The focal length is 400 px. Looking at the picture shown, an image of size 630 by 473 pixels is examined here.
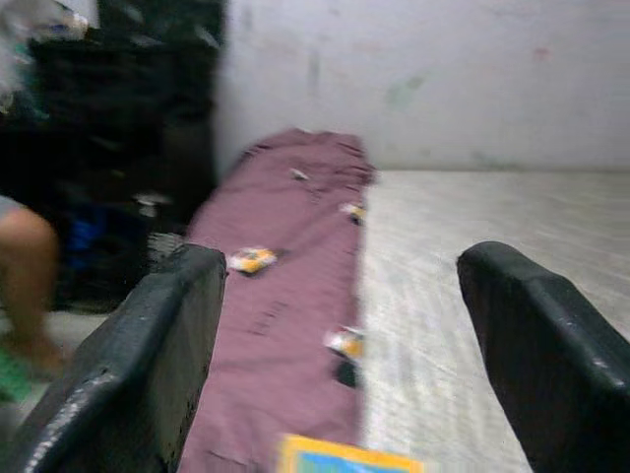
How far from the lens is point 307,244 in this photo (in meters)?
0.886

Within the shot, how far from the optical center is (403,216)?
1066 mm

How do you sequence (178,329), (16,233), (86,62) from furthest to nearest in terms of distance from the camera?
(86,62) > (16,233) > (178,329)

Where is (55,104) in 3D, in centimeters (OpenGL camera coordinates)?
(-69.8, 34.0, -106.8)

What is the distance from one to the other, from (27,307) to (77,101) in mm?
533

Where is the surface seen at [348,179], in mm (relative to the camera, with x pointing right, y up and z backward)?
(96, 158, -1209)

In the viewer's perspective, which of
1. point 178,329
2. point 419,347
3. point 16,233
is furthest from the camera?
point 16,233

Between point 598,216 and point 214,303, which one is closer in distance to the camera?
point 214,303

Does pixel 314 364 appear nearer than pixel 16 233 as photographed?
Yes

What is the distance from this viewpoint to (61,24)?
50.81 inches

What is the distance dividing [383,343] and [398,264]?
24.4 cm

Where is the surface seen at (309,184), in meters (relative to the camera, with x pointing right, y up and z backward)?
(-0.021, 0.137, -1.159)

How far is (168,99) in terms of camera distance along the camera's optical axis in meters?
1.052

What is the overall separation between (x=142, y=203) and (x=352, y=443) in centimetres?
98.0

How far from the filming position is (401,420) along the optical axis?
514mm

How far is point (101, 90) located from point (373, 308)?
88.0cm

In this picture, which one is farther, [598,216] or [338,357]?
[598,216]

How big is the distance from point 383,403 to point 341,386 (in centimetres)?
6.0

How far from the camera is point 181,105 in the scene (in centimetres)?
107.9

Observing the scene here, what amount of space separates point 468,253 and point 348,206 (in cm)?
95.0

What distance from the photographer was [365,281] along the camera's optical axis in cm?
79.9

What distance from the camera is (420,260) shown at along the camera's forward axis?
86.0 cm

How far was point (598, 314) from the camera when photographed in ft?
0.218
